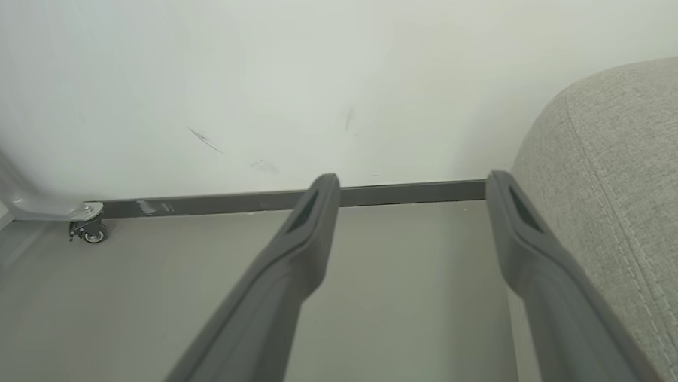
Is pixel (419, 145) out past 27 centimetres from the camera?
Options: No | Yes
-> Yes
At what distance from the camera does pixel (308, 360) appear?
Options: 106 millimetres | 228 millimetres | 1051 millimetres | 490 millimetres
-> 490 millimetres
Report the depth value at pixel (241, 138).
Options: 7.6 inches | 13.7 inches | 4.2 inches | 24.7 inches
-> 24.7 inches
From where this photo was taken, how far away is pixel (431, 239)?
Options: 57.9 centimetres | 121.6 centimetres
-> 57.9 centimetres
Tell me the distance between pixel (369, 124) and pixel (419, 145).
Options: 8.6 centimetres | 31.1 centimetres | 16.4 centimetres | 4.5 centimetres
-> 8.6 centimetres
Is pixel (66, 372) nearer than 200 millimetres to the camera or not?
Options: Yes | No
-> No
